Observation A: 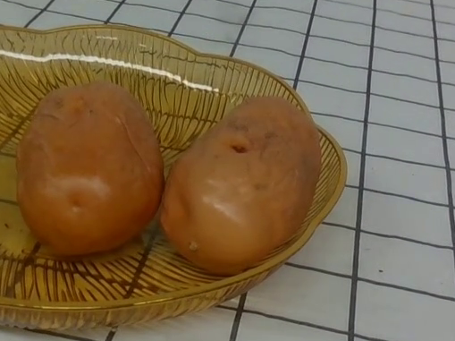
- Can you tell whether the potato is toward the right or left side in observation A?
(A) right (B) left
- B
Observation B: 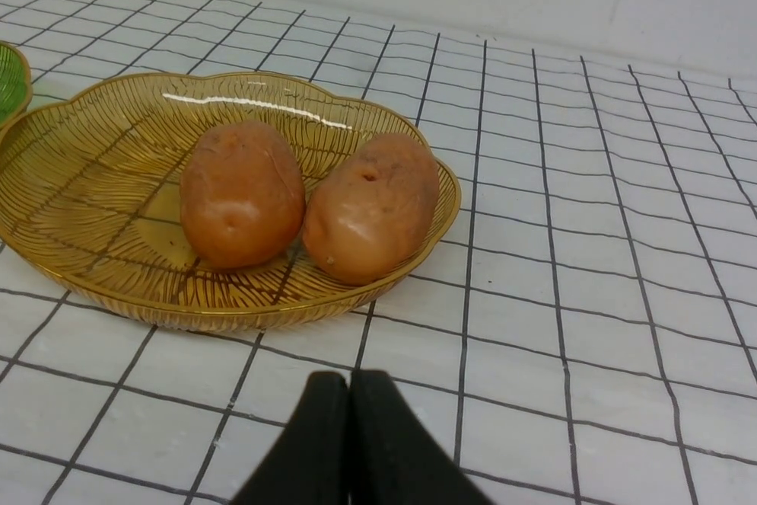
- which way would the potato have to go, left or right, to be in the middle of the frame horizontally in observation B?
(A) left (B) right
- B
